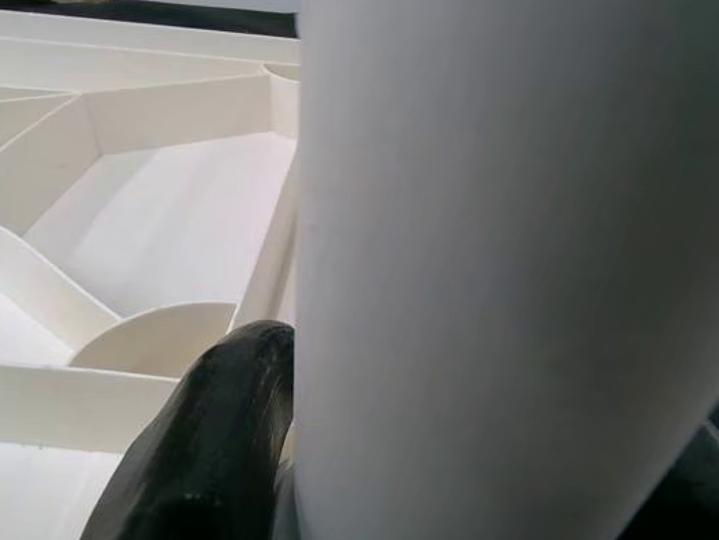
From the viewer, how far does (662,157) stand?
46 millimetres

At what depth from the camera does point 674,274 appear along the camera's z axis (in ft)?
0.165

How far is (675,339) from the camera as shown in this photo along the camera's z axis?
5.4 cm

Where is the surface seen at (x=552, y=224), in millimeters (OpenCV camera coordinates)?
(17, -4, 50)

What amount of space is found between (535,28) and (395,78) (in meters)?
0.013

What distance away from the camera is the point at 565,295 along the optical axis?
0.172 ft

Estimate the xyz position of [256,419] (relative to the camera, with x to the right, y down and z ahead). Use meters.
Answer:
(-0.012, 0.018, 0.066)

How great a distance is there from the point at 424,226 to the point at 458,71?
0.046 ft

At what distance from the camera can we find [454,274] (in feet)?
0.176

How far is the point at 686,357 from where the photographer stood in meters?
0.056

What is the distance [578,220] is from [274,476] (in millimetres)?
46

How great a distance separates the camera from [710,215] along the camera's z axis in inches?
1.89

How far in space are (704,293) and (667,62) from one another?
0.021 meters

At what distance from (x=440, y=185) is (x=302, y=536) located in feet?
0.146

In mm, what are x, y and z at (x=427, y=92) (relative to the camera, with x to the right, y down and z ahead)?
(6, -16, 50)

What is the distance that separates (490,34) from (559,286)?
23 mm

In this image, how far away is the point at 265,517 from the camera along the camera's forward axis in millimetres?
63

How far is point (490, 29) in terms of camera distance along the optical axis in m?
0.046
